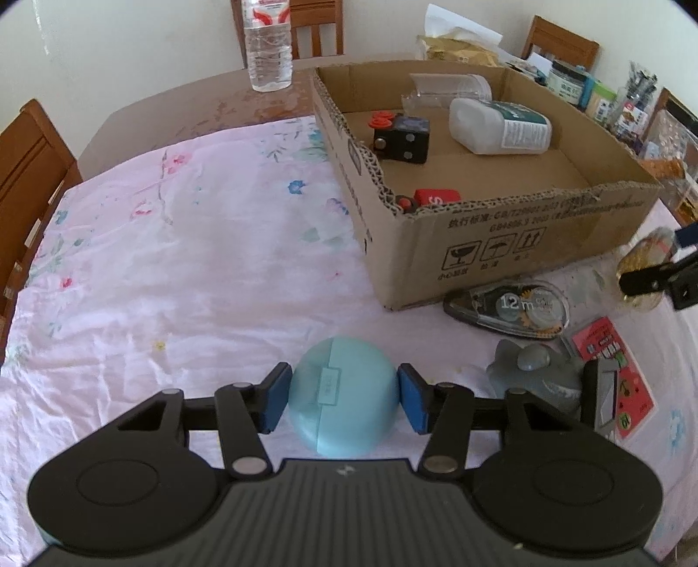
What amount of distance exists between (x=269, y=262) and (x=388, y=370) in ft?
0.36

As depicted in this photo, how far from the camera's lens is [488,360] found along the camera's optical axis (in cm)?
16.9

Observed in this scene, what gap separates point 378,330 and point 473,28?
0.50m

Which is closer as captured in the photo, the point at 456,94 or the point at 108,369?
the point at 108,369

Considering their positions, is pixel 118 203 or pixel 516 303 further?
pixel 118 203

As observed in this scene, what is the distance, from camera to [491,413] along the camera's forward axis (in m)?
0.09

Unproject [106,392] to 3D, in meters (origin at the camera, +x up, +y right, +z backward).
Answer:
(-0.061, -0.146, -0.152)

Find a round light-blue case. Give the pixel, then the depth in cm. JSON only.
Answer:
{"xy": [342, 392], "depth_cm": 13.0}

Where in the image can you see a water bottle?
(267,44)

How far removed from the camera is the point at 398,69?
0.28 metres

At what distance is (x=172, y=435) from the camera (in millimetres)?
69

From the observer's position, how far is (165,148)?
0.30m

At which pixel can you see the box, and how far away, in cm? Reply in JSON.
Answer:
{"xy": [523, 235], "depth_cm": 15.5}

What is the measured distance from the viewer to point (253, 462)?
0.06m

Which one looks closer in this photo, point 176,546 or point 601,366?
point 176,546

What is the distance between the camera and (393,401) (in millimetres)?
134

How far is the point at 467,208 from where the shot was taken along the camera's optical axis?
12.8 cm

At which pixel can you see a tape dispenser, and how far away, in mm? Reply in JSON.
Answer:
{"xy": [510, 305], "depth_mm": 176}

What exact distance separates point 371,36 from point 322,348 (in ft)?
4.27

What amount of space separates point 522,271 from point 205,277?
0.679 ft

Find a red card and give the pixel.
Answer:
(634, 385)

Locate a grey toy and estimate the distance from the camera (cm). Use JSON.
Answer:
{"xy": [532, 374], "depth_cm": 12.9}

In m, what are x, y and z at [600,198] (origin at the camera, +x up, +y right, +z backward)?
(0.057, 0.153, -0.144)
